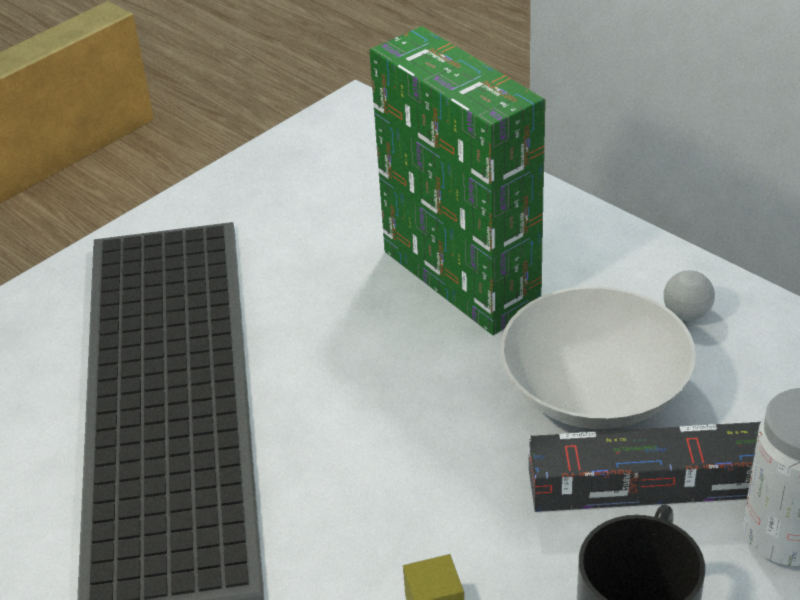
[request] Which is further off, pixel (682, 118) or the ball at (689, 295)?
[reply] When pixel (682, 118) and the ball at (689, 295) are compared by camera distance, the farther is pixel (682, 118).
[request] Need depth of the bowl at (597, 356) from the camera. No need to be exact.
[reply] In camera coordinates, the bowl at (597, 356) has a depth of 115 cm.
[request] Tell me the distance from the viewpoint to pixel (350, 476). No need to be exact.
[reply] Seen from the camera, pixel (350, 476) lies at a depth of 107 cm.
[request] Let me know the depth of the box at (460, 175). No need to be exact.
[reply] By my estimate, the box at (460, 175) is 111 cm from the camera.
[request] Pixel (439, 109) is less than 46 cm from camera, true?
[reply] No
